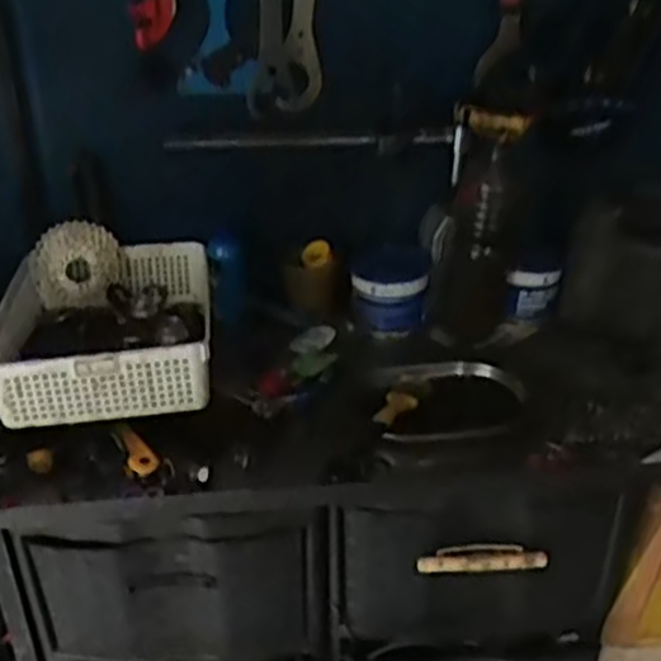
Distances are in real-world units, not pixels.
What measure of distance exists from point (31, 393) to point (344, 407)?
1.353 feet

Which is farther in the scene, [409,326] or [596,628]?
[409,326]

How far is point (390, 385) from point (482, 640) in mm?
324

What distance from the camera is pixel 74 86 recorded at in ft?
3.54

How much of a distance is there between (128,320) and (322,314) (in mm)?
259

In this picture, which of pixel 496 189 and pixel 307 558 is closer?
pixel 307 558

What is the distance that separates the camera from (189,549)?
37.02 inches

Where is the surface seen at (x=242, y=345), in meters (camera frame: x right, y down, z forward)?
(-0.122, 0.021, 1.209)

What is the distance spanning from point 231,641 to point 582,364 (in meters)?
0.53

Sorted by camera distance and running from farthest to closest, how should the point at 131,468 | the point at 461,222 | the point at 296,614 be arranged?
the point at 461,222, the point at 296,614, the point at 131,468

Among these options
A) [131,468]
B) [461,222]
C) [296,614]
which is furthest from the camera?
[461,222]

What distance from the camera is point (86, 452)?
0.93 m

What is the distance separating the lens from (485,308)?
1.20m

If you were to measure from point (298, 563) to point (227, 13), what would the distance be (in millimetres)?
658

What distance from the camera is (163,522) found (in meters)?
0.90

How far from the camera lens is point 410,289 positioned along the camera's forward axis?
1.16m

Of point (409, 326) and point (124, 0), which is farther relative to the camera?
point (409, 326)

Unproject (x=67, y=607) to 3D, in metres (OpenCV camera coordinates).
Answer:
(-0.300, 0.317, 0.978)

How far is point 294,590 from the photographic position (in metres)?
1.00

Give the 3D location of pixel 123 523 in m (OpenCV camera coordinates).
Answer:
(-0.216, 0.202, 0.900)

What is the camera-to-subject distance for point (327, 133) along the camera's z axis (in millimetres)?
1163

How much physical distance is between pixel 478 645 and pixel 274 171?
0.67 m

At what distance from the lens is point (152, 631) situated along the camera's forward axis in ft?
3.26
